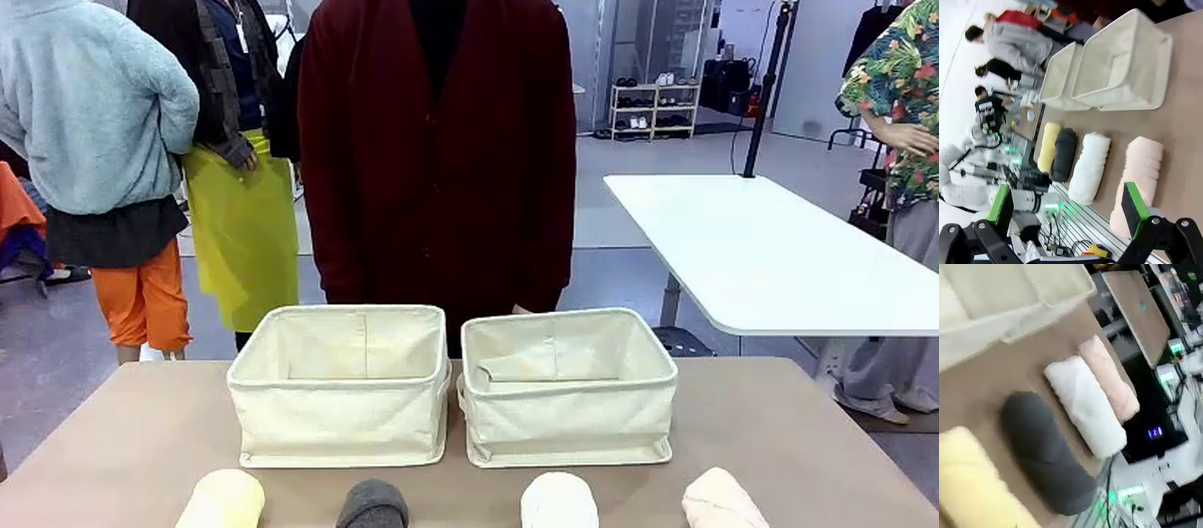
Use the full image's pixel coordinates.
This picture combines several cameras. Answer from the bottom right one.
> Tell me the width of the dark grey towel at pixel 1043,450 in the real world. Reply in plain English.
About 8.3 centimeters, judging by the image.
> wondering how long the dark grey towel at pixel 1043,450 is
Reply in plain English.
I'd say 21.0 centimeters.
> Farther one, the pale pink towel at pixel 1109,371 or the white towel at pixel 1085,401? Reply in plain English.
The more distant is the pale pink towel.
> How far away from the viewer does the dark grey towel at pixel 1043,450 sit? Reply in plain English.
The camera is 52.7 centimeters from the dark grey towel at pixel 1043,450.
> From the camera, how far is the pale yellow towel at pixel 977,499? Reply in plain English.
37.4 centimeters.
